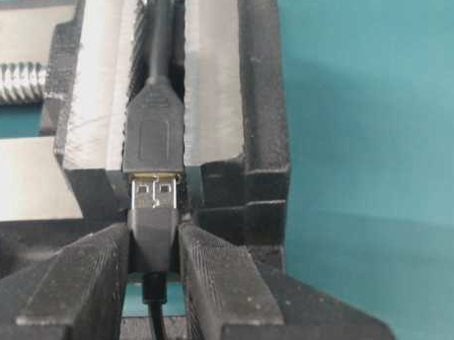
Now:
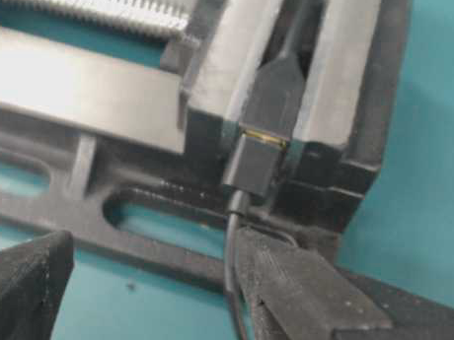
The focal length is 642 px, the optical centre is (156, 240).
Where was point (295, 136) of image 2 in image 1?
[188, 163]
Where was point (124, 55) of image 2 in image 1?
[7, 130]
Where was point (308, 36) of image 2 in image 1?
[173, 53]
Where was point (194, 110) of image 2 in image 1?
[72, 171]
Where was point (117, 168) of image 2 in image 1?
[26, 254]
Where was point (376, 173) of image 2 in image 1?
[288, 173]
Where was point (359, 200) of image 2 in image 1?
[284, 206]
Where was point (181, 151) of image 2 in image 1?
[80, 216]
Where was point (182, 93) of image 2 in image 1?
[57, 156]
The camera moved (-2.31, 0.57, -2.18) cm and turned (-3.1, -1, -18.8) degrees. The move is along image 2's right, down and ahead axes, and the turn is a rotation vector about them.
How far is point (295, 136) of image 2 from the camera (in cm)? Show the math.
Match in image 1: (188, 163)
Lens distortion: small
Corrected for the turn = (188, 163) rotated by (3.1, 1, 18.8) degrees = (228, 144)
Parallax in x = 228 - 295 = -67 px
Pixels from centre = 228 - 156 = 72 px
Depth = (focal length * move right - pixels from centre * move ahead) / parallax = (642 * (-2.31) - 72 * (-2.18)) / (-67) = (-1483.02 - (-156.96)) / (-67) = -1326.06 / (-67) = 19.8 cm
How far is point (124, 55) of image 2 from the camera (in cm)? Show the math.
Match in image 1: (7, 130)
Lens distortion: small
Corrected for the turn = (7, 130) rotated by (3.1, 1, 18.8) degrees = (66, 54)
Parallax in x = 66 - 124 = -58 px
Pixels from centre = 66 - 156 = -90 px
Depth = (focal length * move right - pixels from centre * move ahead) / parallax = (642 * (-2.31) - (-90) * (-2.18)) / (-58) = (-1483.02 - 196.2) / (-58) = -1679.22 / (-58) = 29.0 cm
